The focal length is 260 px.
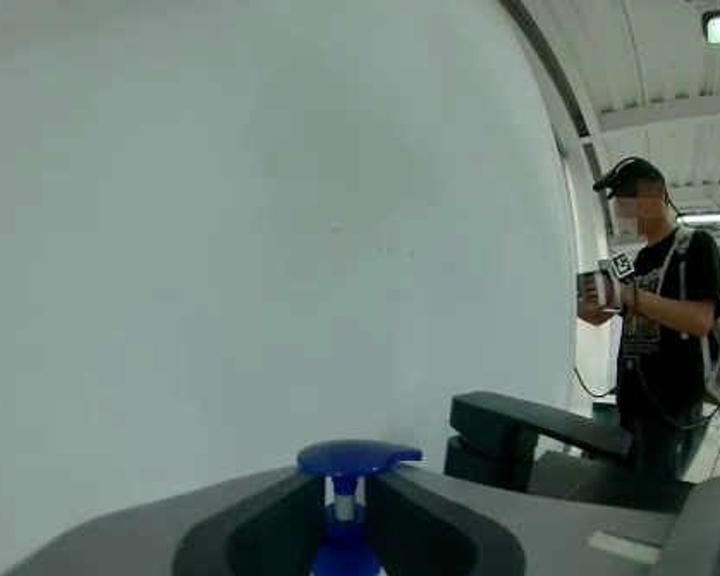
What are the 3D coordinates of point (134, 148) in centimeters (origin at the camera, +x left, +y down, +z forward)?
(8.6, -6.0, 8.0)

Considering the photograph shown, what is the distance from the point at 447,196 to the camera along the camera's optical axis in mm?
213

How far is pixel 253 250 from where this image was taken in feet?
0.353

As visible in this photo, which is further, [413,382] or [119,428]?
[413,382]

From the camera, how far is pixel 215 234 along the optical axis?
0.098 meters

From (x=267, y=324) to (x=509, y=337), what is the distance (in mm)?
273

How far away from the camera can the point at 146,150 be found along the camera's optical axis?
0.272 ft

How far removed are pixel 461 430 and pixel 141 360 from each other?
155 mm

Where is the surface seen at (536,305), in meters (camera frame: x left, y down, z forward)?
(-0.269, 0.017, 0.356)

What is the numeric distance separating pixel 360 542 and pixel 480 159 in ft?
1.125

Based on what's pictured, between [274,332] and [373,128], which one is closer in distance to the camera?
[274,332]

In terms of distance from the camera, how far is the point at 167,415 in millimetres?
75

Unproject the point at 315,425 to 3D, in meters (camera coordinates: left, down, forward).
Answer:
(0.022, 0.068, 0.115)

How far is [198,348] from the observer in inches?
3.45

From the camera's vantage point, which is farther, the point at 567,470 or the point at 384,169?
the point at 567,470

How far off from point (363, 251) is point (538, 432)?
128 millimetres

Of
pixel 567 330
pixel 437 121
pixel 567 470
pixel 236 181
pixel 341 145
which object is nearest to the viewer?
pixel 236 181

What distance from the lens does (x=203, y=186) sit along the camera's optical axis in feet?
0.318

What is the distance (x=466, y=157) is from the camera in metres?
0.250

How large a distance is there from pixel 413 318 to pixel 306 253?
8.4 cm

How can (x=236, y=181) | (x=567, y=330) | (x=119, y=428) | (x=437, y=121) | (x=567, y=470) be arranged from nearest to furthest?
(x=119, y=428) → (x=236, y=181) → (x=437, y=121) → (x=567, y=470) → (x=567, y=330)

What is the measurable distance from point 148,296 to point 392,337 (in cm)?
12.7

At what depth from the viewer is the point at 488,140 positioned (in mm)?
303
